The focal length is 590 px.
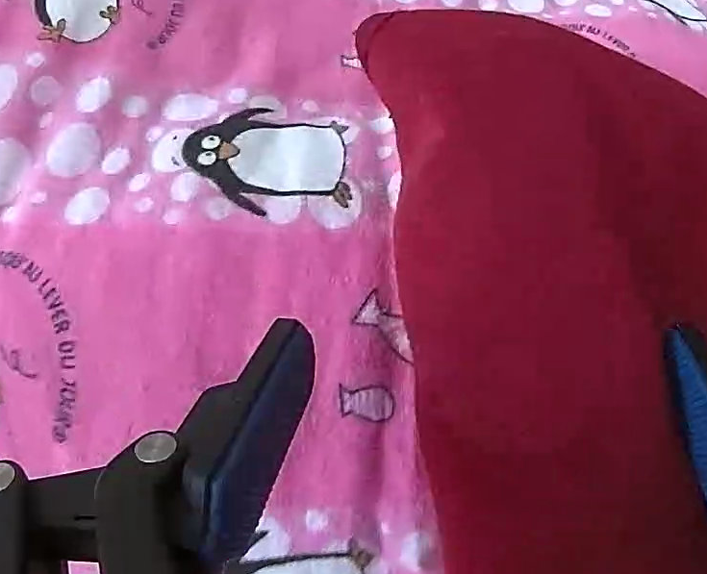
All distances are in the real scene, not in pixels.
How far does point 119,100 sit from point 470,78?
0.396ft

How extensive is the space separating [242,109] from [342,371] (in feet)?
0.310

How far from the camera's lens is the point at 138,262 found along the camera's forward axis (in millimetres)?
144

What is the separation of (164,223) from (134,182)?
0.020 meters

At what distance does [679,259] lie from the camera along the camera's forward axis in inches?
4.40

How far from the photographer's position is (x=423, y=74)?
4.89 inches

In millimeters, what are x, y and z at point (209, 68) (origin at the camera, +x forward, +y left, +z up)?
(198, 54, 75)

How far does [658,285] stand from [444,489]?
59mm

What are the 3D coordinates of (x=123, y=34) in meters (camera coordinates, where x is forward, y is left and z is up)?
(0.191, 0.088, 0.086)

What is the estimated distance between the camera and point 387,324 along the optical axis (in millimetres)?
146

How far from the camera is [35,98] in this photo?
0.559 feet

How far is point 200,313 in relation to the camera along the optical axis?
0.142 metres

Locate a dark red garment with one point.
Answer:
(587, 234)

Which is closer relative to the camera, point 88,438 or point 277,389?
point 277,389

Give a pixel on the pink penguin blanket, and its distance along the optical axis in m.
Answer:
[58,187], 0.156 m

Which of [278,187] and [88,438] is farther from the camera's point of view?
[278,187]

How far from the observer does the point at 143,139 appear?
17.1 cm

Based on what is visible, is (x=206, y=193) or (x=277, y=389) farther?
(x=206, y=193)

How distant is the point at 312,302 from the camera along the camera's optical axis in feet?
0.478
